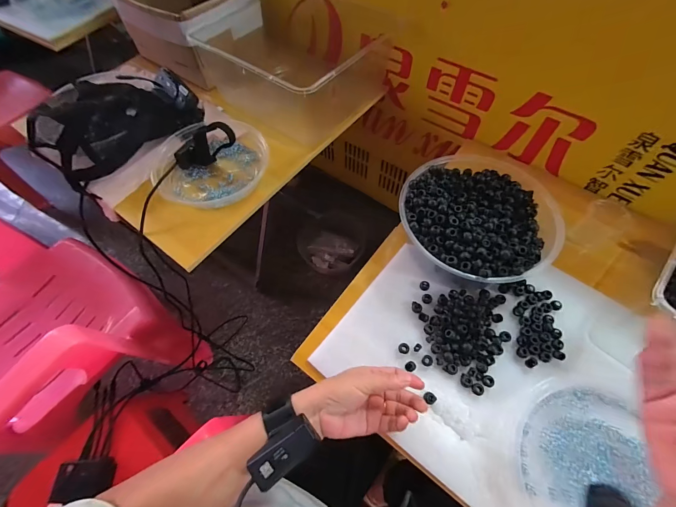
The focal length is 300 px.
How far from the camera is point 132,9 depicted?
71.9 centimetres

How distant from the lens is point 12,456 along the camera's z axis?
591mm

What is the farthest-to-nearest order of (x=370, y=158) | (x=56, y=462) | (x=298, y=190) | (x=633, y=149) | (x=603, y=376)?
(x=298, y=190) → (x=370, y=158) → (x=56, y=462) → (x=633, y=149) → (x=603, y=376)

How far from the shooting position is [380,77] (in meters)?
0.733

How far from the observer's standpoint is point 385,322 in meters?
0.500

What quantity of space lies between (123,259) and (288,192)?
1.153 m

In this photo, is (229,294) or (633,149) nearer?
(633,149)

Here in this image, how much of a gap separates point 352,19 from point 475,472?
91.4cm

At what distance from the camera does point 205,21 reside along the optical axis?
70.0cm

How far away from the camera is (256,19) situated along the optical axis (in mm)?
801

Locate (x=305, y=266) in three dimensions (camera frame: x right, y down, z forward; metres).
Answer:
(-0.129, 0.052, 1.224)

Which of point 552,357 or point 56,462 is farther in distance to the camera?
point 56,462

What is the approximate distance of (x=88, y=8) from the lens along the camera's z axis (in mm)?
1291

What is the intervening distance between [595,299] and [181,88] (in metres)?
0.949

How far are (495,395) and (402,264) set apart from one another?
24.4 cm

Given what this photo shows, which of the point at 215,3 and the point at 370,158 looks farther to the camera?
the point at 370,158

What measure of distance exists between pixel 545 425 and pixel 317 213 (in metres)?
1.081

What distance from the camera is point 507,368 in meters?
0.462

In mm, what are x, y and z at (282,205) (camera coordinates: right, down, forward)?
(-240, -209, 1308)

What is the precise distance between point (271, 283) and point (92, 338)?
0.674m

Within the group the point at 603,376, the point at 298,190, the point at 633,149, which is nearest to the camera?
the point at 603,376

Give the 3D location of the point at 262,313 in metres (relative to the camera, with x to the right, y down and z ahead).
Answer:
(-0.297, 0.237, 1.193)

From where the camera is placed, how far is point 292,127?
650 millimetres
